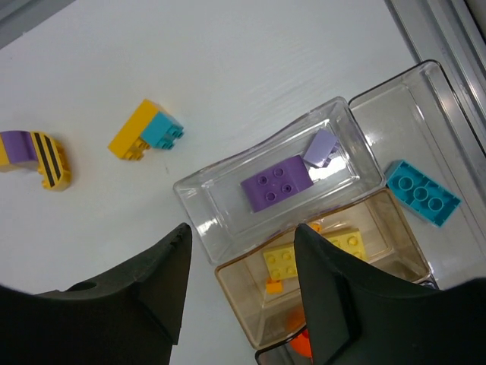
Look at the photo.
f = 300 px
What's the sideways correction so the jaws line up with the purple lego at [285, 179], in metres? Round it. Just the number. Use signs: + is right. 0.04
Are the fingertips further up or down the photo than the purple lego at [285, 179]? down
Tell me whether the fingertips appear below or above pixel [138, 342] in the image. above
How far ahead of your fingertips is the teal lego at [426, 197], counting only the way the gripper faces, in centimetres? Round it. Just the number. 9
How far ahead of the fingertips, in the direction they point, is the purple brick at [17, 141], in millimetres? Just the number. 144
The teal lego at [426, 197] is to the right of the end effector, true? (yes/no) yes
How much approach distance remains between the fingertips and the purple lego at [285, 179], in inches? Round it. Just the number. 4
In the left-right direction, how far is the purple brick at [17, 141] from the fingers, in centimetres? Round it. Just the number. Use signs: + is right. -22
